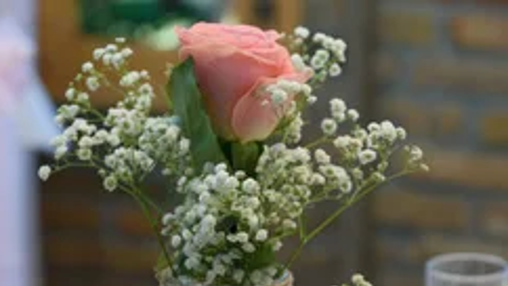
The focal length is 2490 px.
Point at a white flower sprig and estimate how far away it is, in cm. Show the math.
Pixel: (229, 194)
Edges: (53, 148), (422, 169)
Span in pixels = √((422 − 53)² + (169 − 148)²) = 370 px
Physical span ≈ 18.7 cm
Depth = focal length × physical span ÷ span in pixels = 2490 × 18.7 ÷ 370 = 125.8 cm
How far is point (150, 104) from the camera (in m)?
1.275
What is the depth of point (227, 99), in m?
1.240
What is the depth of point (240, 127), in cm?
124.3
